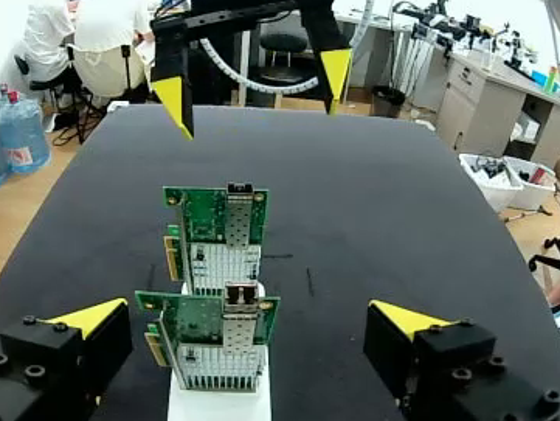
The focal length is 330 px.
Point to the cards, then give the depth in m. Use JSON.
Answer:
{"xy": [208, 339], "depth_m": 0.161}

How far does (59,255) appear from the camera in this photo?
306mm

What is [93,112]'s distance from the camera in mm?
2004

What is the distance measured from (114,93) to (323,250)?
1.866 m

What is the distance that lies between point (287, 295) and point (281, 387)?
97 mm

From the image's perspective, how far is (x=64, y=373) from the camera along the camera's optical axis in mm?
55

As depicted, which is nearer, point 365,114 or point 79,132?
point 79,132

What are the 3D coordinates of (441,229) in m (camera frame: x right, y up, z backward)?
(0.227, -0.029, -0.420)

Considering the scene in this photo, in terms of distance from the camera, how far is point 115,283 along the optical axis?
298mm

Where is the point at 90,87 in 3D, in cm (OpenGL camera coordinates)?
(-115.2, 74.4, -165.7)

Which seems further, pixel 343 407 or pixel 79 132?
pixel 79 132

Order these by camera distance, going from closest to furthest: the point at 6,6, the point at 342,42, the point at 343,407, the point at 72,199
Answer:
the point at 342,42, the point at 343,407, the point at 72,199, the point at 6,6

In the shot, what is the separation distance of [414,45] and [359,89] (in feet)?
2.289

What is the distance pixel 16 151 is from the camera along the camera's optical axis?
1.385m

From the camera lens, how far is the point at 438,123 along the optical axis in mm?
1979

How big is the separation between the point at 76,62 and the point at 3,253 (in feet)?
3.847

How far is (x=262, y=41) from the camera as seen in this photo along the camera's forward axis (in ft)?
6.861

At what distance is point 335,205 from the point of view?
17.01 inches
